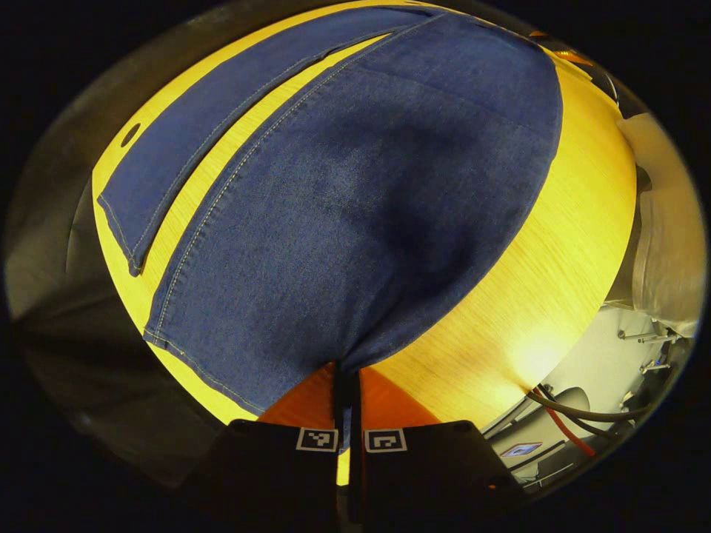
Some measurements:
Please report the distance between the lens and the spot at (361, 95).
Roughly 115 millimeters
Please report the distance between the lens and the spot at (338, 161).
Roughly 116 millimeters
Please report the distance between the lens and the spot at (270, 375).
Roughly 116 millimeters
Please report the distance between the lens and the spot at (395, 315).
Roughly 110 millimeters
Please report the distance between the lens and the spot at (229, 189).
Roughly 125 millimeters
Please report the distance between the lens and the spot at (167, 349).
Roughly 128 millimeters
